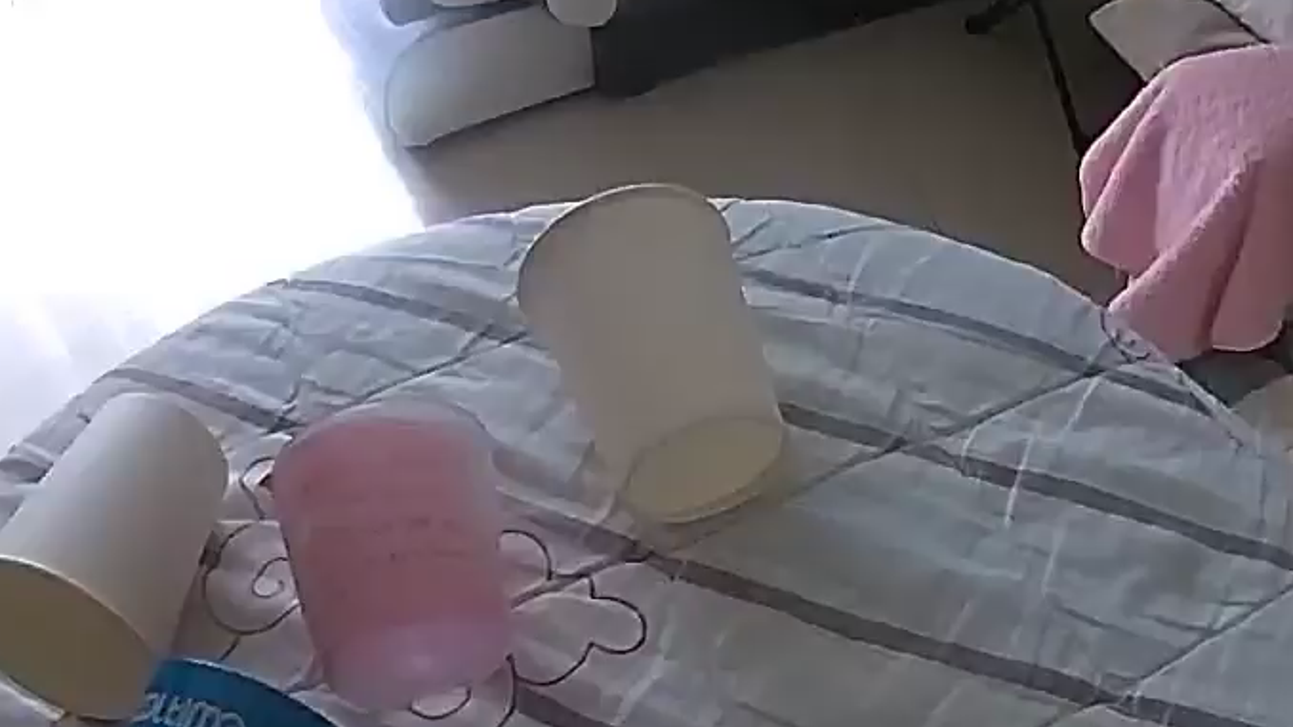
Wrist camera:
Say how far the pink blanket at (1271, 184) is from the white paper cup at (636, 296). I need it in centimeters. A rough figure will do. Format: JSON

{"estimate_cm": 59}

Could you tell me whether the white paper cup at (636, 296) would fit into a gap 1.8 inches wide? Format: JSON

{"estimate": false}

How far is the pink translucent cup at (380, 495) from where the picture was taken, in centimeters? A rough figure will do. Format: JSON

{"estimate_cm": 31}

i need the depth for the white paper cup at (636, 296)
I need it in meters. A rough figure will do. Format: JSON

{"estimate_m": 0.36}

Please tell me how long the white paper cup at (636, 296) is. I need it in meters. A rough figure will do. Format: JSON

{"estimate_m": 0.11}

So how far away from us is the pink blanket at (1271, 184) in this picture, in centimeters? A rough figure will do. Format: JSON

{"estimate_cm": 76}

